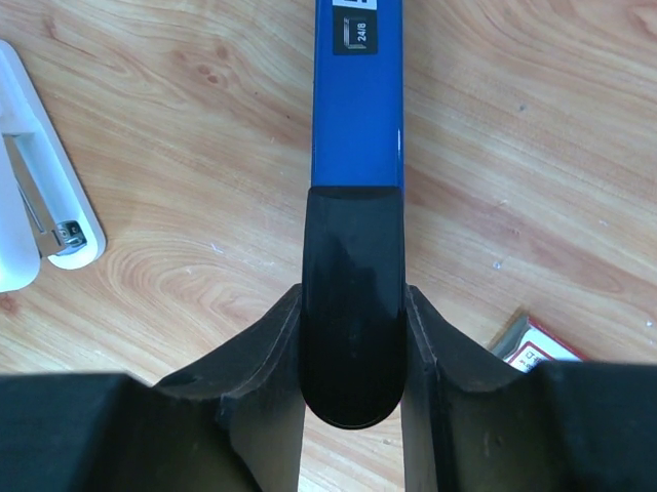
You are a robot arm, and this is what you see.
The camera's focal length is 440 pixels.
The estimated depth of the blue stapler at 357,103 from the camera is 12.6 cm.
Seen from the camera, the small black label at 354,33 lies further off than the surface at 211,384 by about 5.6 cm.
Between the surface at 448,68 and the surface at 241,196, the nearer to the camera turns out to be the surface at 448,68.
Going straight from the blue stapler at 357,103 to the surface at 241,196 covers 8.8 cm.
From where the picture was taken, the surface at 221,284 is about 21.3 cm away.
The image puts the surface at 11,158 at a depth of 18.6 cm.
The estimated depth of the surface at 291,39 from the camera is 17.6 cm.
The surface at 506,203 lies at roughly 17.7 cm from the camera.
